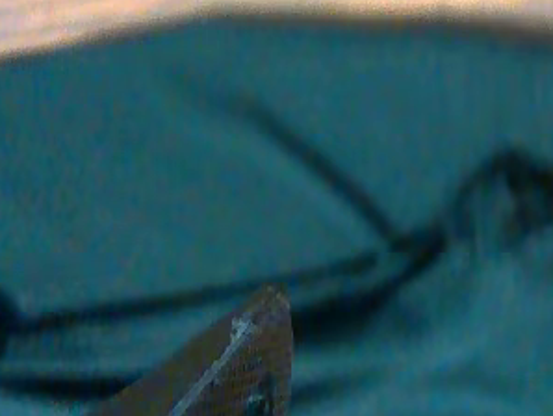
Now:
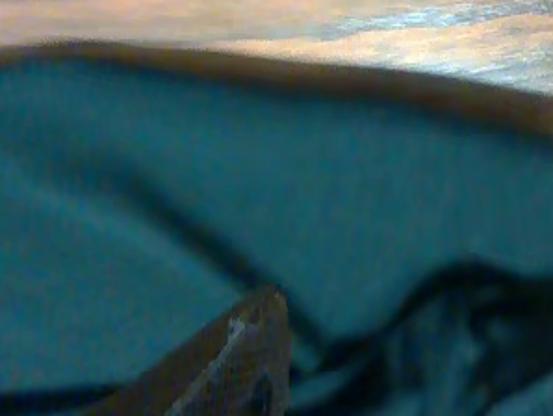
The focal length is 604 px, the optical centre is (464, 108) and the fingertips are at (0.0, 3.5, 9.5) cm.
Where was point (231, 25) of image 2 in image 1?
out of view
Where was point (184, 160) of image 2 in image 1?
[297, 93]
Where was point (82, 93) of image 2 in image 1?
[227, 47]
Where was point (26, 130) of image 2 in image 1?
[187, 79]
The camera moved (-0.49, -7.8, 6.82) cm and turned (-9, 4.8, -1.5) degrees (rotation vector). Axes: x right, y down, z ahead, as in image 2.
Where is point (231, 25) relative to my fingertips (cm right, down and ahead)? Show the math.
Match in image 1: out of view, so can't triangulate
Estimated depth ≈ 21.2 cm
Right of the camera = (x - centre x) * depth / focal length = (231 - 464) * 21.2 / 604 = -8.2 cm
Down from the camera = (y - centre y) * depth / focal length = (25 - 108) * 21.2 / 604 = -2.9 cm
From the fingertips = (right, down, depth) - fingertips = (-8.2, -2.9, 21.2) - (0.0, 3.5, 9.5) = (-8.2, -6.4, 11.7) cm
Between the fingers? no
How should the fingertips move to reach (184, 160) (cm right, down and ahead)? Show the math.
Match in image 1: (297, 93)
Lens distortion: small
Corrected for the turn = (297, 93) rotated by (9, -4.8, 1.5) degrees = (239, -10)
Shift in y = -10 - 160 = -170 px
Pixels from centre = -10 - 108 = -118 px
Depth = (focal length * move down - pixels from centre * move ahead) / shift = (604 * (-7.8) - (-118) * 6.82) / (-170) = (-4711.2 - (-804.76)) / (-170) = -3906.44 / (-170) = 23.0 cm
Right of the camera = (x - centre x) * depth / focal length = (184 - 464) * 23.0 / 604 = -10.7 cm
Down from the camera = (y - centre y) * depth / focal length = (160 - 108) * 23.0 / 604 = 2.0 cm
From the fingertips = (right, down, depth) - fingertips = (-10.7, 2.0, 23.0) - (0.0, 3.5, 9.5) = (-10.7, -1.5, 13.5) cm
Between the fingers? no
